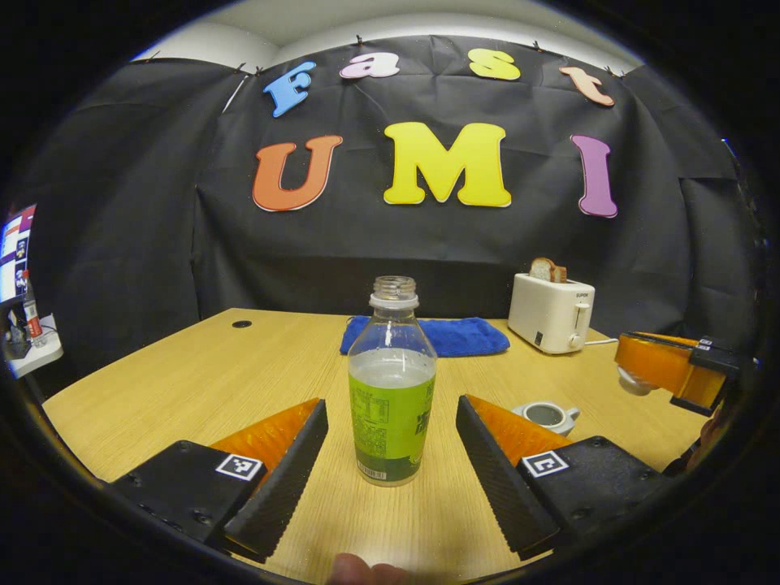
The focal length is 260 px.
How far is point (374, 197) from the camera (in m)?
0.63
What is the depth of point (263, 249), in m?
0.70
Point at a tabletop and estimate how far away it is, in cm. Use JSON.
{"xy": [211, 374], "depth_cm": 32.8}
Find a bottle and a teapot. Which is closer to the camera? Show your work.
Bottle: at (391, 381), depth ≈ 13.8 cm
Teapot: at (548, 415), depth ≈ 19.0 cm
Compare the depths: 13.8 < 19.0
Closer to the camera: bottle
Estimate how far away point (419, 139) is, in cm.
58.4
